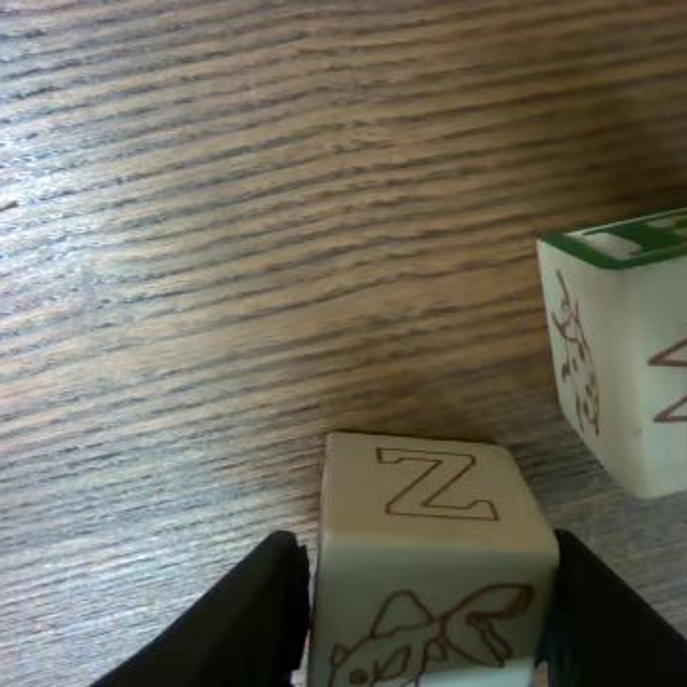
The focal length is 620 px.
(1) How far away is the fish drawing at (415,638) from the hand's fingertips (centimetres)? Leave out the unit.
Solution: 1.6
